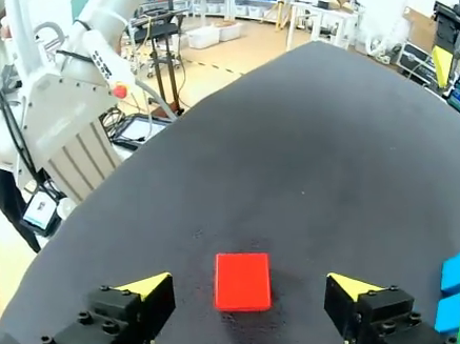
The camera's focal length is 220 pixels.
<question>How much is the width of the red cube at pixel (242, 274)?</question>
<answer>~2.8 cm</answer>
